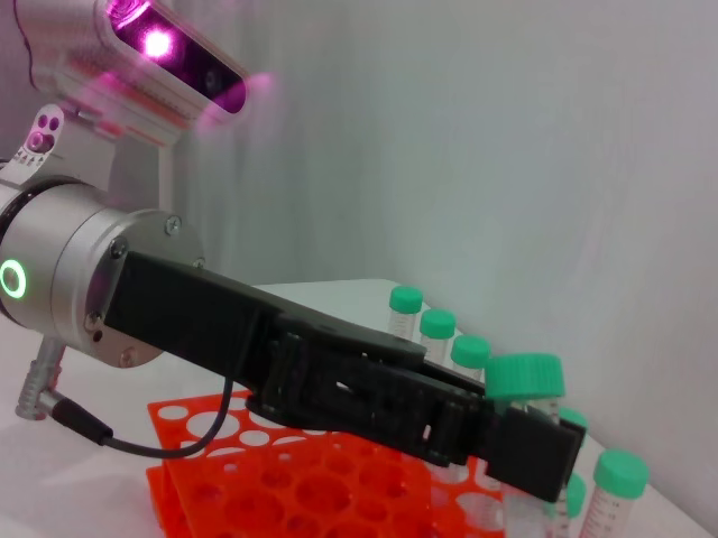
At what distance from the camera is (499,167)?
0.61 m

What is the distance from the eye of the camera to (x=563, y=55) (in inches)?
21.13

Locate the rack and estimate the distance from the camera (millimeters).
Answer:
(314, 493), 355 millimeters

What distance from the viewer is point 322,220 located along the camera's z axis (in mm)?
903

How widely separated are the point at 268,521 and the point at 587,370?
30.6 centimetres

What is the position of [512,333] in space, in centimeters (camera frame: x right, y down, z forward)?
(13.1, 5.6, 61.1)

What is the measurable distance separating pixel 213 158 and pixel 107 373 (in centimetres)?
80.7

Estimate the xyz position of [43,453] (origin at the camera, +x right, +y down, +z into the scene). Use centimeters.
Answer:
(-19.9, 11.2, 42.2)

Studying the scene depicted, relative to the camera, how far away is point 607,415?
0.52 m

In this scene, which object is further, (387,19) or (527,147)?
(387,19)

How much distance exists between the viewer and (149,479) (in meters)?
0.41

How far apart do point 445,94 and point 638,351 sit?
312mm

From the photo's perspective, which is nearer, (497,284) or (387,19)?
(497,284)

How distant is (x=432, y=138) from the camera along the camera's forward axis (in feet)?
2.26

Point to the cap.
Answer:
[521,376]

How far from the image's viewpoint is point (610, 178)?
1.650ft

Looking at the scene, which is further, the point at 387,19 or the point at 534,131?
the point at 387,19

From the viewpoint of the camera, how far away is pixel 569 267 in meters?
0.55

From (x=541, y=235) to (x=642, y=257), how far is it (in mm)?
100
